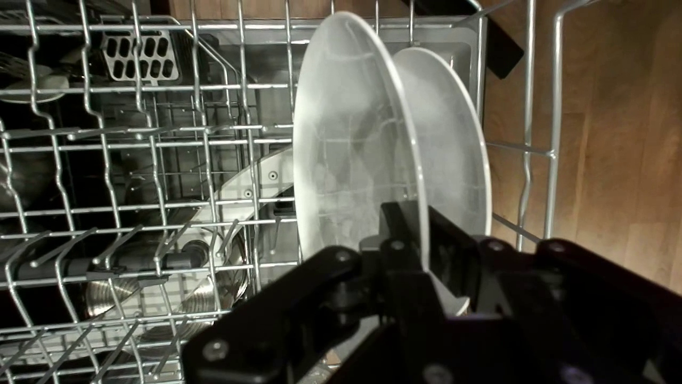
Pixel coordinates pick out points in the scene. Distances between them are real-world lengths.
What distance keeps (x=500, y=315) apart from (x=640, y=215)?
1294 mm

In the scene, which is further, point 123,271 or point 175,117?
point 175,117

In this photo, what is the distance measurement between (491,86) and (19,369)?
3.326 ft

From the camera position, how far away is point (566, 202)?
1.084 meters

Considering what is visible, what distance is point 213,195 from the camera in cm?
37.4

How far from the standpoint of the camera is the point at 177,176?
0.776m

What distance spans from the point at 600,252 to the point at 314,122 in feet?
3.838

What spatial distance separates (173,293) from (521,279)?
39.1cm

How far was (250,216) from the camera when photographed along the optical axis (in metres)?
0.400

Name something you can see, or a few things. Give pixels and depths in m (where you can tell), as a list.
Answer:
- dishwasher rack (272, 87)
- white plate (346, 138): 0.236 m

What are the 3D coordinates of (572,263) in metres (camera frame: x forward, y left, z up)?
(0.117, -0.068, -0.021)

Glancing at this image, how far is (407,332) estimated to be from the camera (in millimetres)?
83

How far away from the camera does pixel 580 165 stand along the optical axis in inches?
41.77

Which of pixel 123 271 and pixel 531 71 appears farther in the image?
pixel 123 271

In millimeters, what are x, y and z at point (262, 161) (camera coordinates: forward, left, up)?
(394, 81, 31)

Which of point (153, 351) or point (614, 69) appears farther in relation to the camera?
point (614, 69)

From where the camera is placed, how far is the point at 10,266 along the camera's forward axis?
338 millimetres

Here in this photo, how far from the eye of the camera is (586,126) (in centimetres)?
103.6
